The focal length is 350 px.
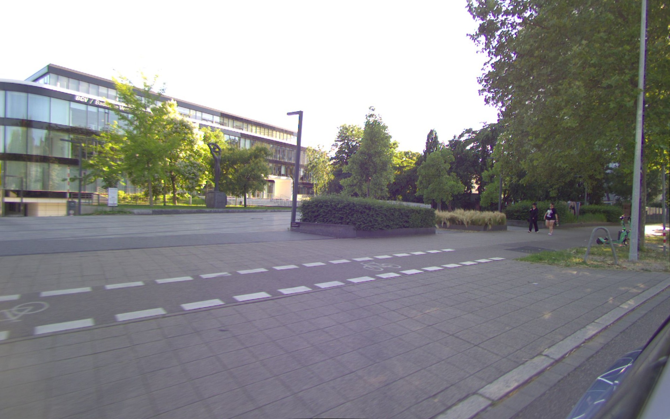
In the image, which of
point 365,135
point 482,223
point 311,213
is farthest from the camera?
point 365,135

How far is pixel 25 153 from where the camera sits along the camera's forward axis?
39.1m

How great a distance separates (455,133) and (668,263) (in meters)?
43.8

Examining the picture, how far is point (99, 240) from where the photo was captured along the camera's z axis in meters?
9.01

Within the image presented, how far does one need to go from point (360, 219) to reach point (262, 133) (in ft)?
191

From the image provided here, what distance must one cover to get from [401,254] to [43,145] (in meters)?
48.1

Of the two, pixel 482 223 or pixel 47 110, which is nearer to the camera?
pixel 482 223

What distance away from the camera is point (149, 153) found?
21.3m

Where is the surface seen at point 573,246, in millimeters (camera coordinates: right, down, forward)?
(8061, 1312, 11489)

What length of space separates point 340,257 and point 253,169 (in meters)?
21.5

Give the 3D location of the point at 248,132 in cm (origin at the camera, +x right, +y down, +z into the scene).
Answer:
(-1516, -1297, 6441)

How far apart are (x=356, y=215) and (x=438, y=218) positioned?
771 cm

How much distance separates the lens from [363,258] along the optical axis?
812cm

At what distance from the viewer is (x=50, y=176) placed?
4100 centimetres

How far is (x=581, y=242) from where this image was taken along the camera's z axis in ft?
44.6

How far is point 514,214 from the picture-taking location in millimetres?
23927

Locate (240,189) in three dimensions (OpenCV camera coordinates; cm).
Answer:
(-845, -143, 3257)

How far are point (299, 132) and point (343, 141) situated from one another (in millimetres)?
45735

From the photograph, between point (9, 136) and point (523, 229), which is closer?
point (523, 229)

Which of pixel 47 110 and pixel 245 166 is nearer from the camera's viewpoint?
pixel 245 166

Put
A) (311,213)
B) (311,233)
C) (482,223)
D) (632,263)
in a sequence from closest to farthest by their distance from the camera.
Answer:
(632,263) < (311,233) < (311,213) < (482,223)

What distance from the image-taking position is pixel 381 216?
13.0 meters

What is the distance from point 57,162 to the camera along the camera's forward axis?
41079mm
